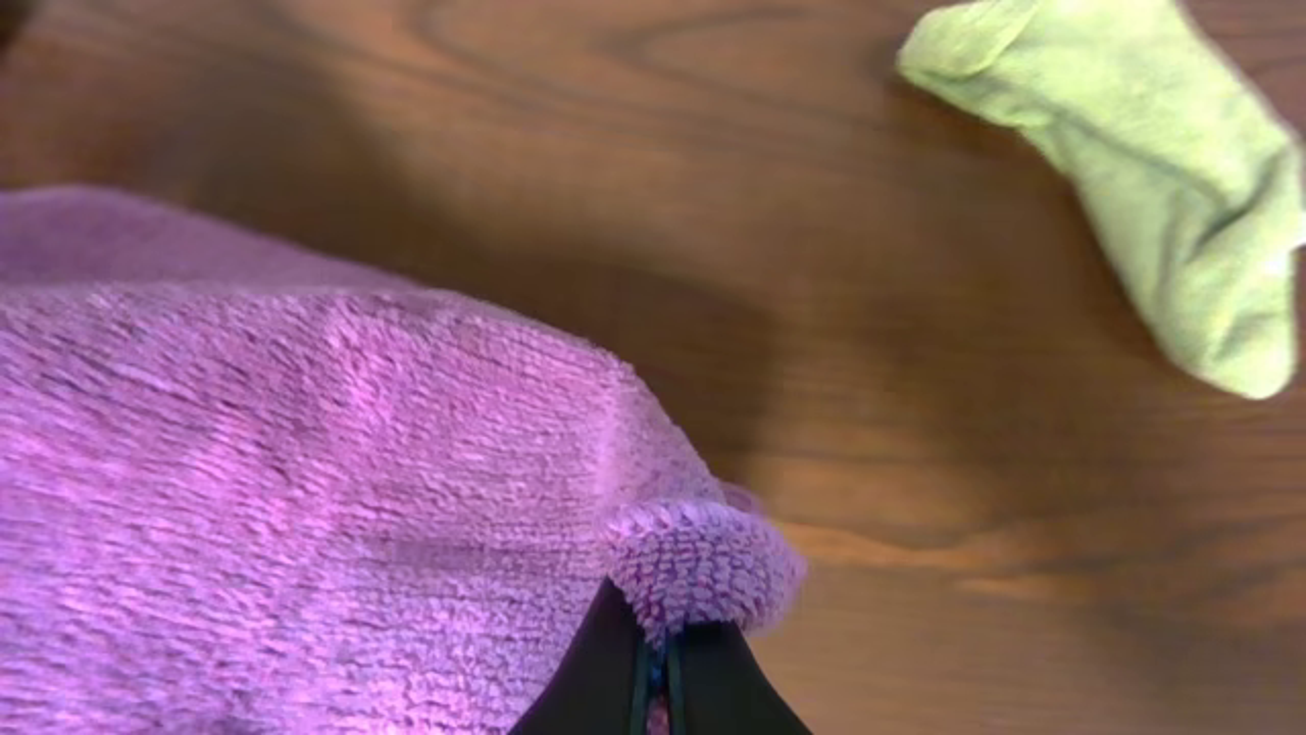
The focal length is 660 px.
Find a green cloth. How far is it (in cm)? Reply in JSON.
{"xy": [1098, 74], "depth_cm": 31.4}
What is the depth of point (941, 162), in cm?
33.7
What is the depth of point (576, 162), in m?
0.328
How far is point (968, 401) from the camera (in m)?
0.309
